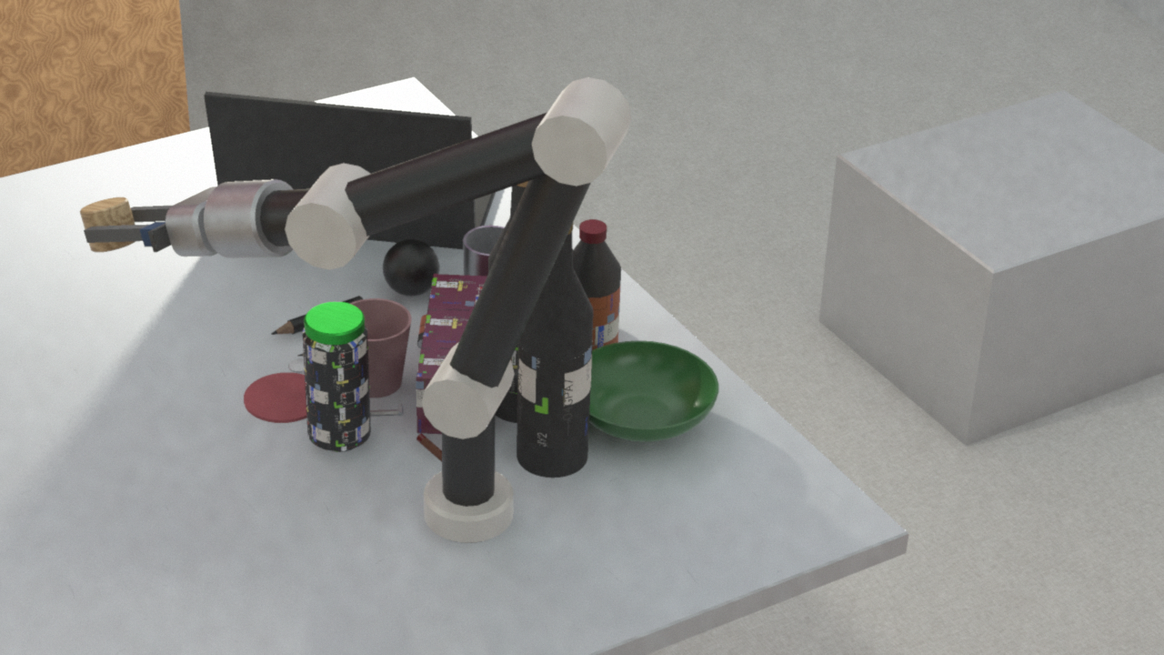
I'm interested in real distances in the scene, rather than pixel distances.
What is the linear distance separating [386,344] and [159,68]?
4.729ft

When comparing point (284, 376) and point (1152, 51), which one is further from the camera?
point (1152, 51)

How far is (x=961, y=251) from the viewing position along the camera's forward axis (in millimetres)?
3676

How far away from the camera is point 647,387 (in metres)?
2.409

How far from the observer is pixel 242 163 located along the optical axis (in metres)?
2.597

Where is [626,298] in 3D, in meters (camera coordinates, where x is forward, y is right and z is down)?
(2.565, 0.052, -0.034)

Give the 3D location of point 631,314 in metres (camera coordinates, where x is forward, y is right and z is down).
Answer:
(2.538, 0.058, -0.015)

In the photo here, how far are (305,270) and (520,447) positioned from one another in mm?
453

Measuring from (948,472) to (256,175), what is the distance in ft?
5.255

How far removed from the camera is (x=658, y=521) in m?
2.227

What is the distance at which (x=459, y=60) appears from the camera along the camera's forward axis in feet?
16.316

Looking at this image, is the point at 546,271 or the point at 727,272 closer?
the point at 546,271

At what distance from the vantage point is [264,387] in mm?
2391

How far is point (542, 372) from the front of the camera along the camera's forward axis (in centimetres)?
220.7

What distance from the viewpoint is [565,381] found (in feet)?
7.260

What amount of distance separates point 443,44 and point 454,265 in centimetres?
249.8

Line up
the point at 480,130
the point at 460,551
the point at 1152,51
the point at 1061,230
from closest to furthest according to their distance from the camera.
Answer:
the point at 460,551 < the point at 1061,230 < the point at 480,130 < the point at 1152,51
